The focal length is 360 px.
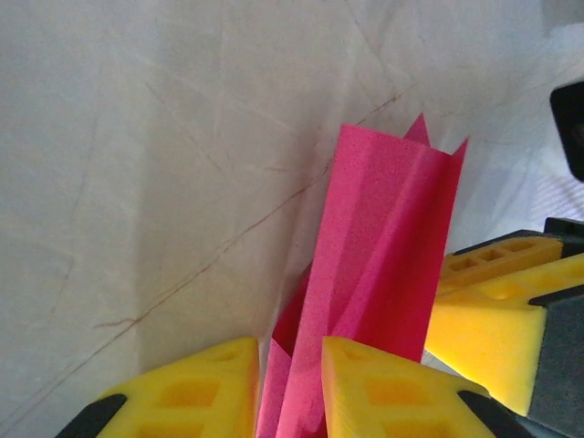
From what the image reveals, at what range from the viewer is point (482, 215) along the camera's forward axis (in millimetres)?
198

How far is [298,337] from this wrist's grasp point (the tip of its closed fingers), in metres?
0.005

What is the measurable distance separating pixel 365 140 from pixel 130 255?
57mm

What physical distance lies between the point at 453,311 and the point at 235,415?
8.5 cm

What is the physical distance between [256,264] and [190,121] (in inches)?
1.49

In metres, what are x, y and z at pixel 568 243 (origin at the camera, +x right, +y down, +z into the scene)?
(0.108, 0.009, 0.136)

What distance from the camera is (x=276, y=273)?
0.311ft

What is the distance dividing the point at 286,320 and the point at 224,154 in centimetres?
5.0

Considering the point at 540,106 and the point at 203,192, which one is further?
the point at 540,106

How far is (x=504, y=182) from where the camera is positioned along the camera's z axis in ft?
0.696

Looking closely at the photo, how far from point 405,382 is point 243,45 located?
0.247 ft

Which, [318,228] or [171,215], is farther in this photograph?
[318,228]

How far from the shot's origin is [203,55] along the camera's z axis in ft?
0.221

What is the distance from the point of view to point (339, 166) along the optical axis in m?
0.084

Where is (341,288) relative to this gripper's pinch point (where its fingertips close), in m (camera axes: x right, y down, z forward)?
(0.014, -0.017, 0.002)

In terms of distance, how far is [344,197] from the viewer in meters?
0.087

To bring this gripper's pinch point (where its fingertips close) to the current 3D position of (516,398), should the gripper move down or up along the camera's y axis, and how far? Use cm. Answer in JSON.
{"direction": "down", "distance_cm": 1.8}

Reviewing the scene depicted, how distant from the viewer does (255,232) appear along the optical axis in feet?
0.283

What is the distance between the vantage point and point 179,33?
0.063 meters

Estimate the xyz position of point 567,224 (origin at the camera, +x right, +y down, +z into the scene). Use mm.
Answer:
(125, 2, 157)

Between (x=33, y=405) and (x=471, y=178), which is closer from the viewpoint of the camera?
(x=33, y=405)

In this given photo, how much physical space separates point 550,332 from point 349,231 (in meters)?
0.066

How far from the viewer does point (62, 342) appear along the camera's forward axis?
6.2cm

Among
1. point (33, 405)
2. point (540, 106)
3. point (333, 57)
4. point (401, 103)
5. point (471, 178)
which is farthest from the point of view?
point (540, 106)

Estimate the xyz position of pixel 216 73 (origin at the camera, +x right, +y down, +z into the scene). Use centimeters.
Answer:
(-1.4, -2.9, 7.0)

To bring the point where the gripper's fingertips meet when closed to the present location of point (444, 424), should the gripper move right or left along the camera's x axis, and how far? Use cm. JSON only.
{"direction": "right", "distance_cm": 2.5}

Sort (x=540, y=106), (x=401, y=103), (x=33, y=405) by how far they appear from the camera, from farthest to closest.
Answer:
(x=540, y=106) > (x=401, y=103) > (x=33, y=405)
